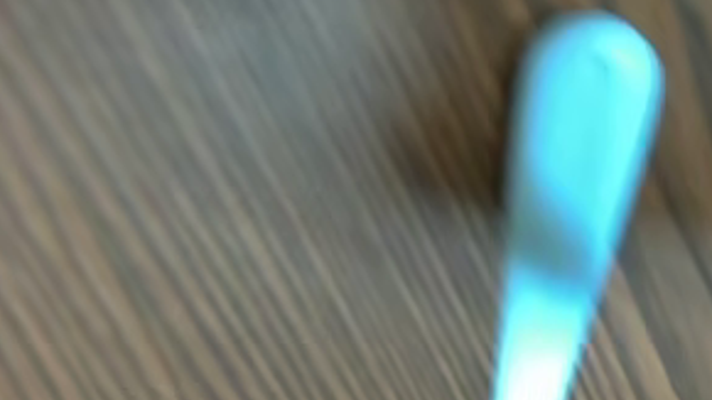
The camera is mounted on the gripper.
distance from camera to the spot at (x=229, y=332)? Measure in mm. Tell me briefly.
The camera is separated from the spot at (x=229, y=332) by 174 millimeters.
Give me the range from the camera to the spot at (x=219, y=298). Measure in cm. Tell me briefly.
The camera is separated from the spot at (x=219, y=298) by 17.0 centimeters.
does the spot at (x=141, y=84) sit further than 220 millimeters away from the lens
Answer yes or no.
No
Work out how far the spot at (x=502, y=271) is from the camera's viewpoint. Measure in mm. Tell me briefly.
The spot at (x=502, y=271) sits 151 millimeters from the camera.
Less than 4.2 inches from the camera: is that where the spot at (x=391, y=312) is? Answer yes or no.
No
